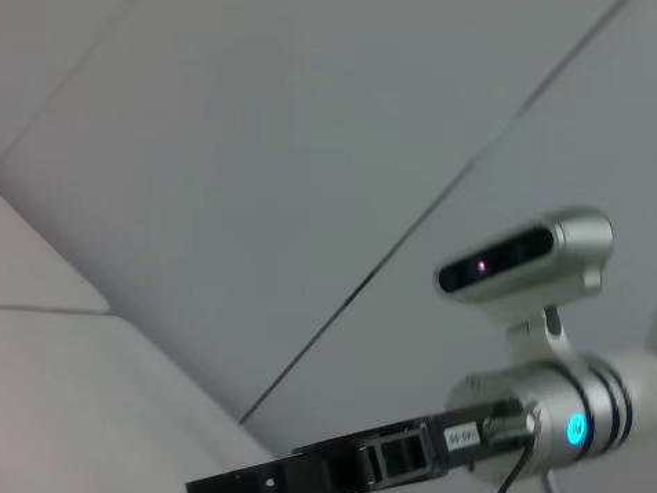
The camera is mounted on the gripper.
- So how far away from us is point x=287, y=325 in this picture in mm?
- 828 millimetres
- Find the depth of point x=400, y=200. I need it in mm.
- 816 millimetres
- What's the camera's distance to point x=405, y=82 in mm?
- 822 millimetres
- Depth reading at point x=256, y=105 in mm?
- 850 millimetres
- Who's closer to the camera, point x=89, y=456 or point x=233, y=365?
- point x=89, y=456
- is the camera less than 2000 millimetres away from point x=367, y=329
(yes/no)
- yes
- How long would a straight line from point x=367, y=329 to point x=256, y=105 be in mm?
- 251 millimetres
